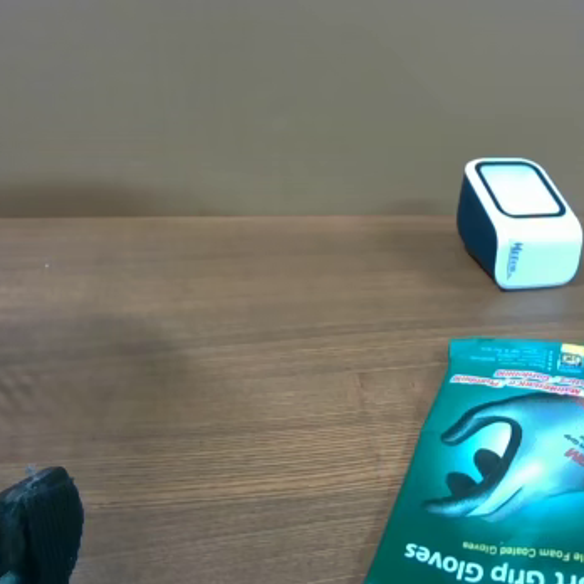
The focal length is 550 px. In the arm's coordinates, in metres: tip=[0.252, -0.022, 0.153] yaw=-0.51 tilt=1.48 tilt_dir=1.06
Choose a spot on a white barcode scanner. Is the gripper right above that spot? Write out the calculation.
White barcode scanner: at (521, 222)
Spot straight below the gripper: below the picture
Error right in the picture ≈ 0.147 m
Error up in the picture ≈ 0.393 m
Picture right, in the arm's axes = (cos(yaw), sin(yaw)) = (cos(-0.51), sin(-0.51)) = (0.873, -0.488)
Picture up, in the arm's axes = (-sin(yaw), cos(yaw)) = (0.488, 0.873)
Move = error right × picture right + error up × picture up = 0.147 × (0.873, -0.488) + 0.393 × (0.488, 0.873) = (0.320, 0.271) m
Goal = tip + move = (0.252, -0.022) + (0.320, 0.271) = (0.572, 0.249) m
Length of the move = √(0.320² + 0.271²) = 0.419 m
Lined up (within 0.02 m)? 0.419 ≥ 0.02, so no
